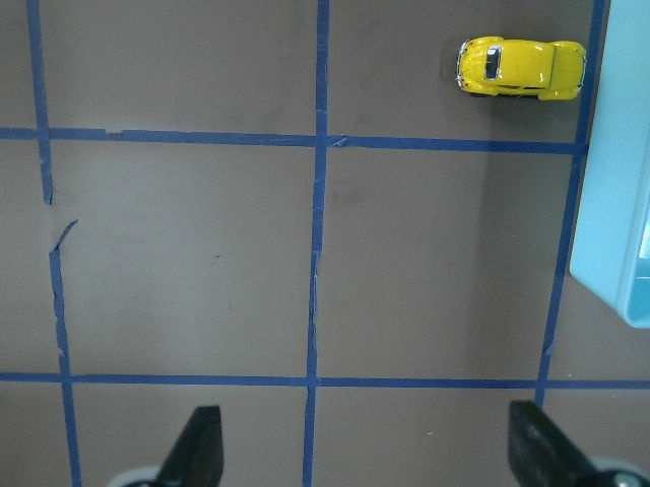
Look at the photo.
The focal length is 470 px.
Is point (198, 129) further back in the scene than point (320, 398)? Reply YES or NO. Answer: NO
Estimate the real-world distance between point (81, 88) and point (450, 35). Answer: around 325mm
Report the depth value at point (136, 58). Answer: around 406mm
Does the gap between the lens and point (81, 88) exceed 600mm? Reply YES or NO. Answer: NO
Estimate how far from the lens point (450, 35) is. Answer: around 413mm
